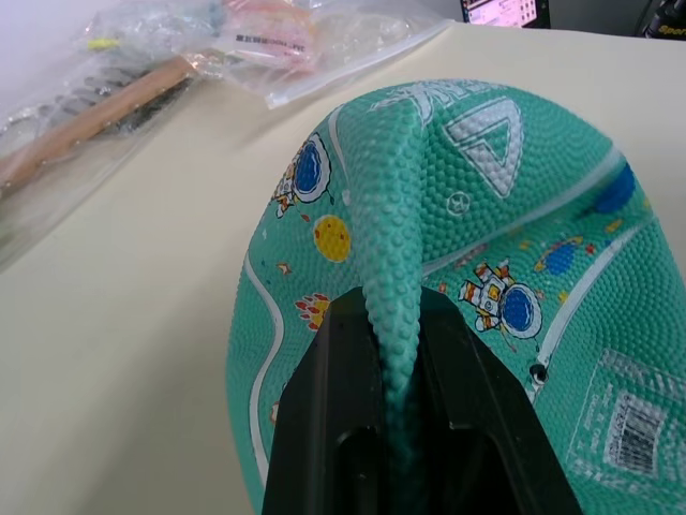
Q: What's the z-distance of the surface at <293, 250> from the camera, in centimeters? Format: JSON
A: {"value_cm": 11.8}
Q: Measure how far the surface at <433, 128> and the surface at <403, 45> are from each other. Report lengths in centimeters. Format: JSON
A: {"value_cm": 42.1}
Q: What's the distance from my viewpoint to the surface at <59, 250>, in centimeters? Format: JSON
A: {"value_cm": 29.9}
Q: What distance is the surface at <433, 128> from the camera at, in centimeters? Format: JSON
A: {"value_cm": 9.2}
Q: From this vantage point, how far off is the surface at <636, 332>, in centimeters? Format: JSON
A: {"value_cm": 14.1}
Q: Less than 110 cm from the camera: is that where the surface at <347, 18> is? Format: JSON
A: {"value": true}
